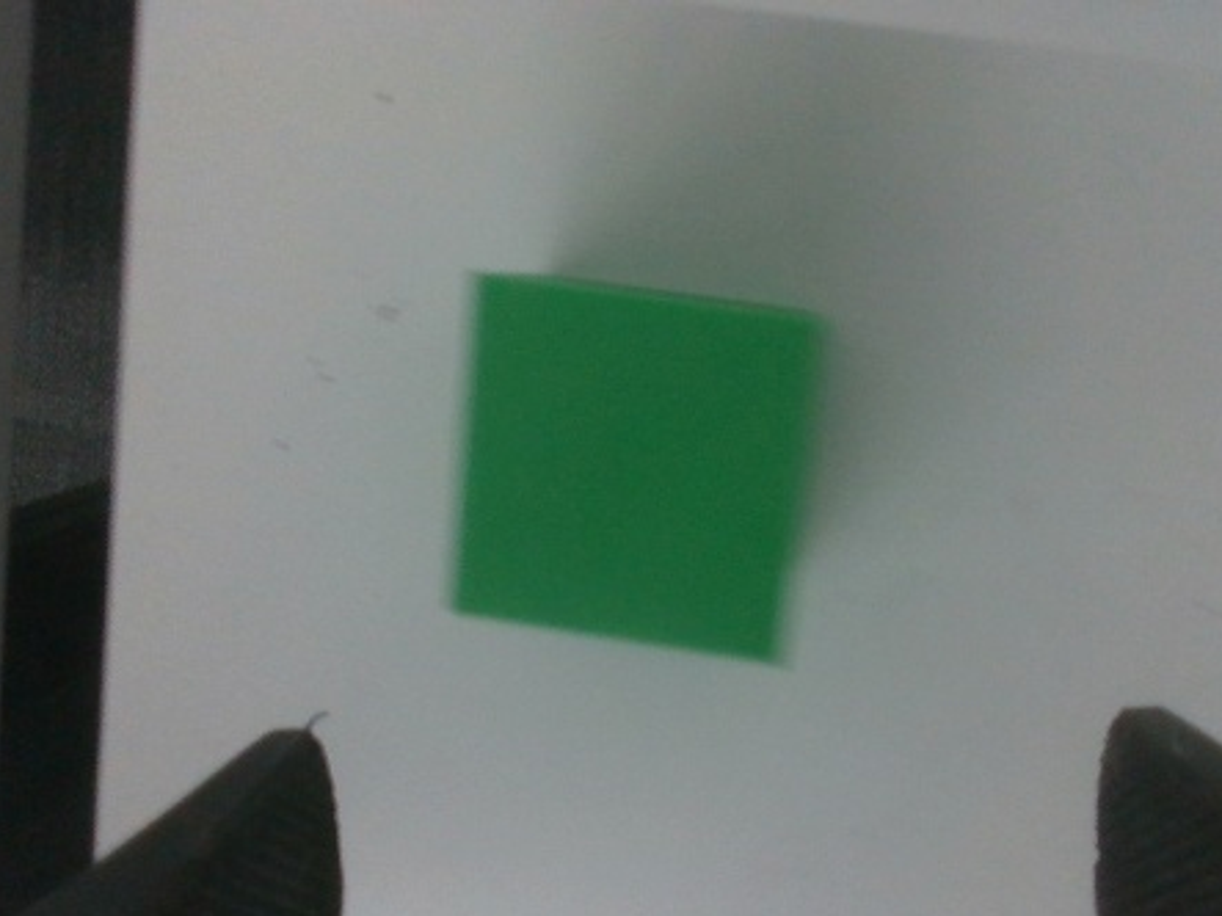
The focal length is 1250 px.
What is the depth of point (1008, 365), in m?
0.224
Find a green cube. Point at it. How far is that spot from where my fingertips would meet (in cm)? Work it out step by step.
Where the fingertips would meet: pixel (725, 803), depth: about 11.9 cm
Green cube: pixel (638, 462), depth: about 18.4 cm
Ahead = object depth - fingertip depth = 18.4 - 11.9 = 6.5 cm
Right of the fingertips: about -1.1 cm
Down from the fingertips: about -3.5 cm
Straight-line distance = sqrt(ahead^2 + right^2 + down^2) = sqrt(6.5^2 + (-1.1)^2 + (-3.5)^2) = 7.5 cm
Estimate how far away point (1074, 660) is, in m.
0.232
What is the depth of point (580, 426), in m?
0.184
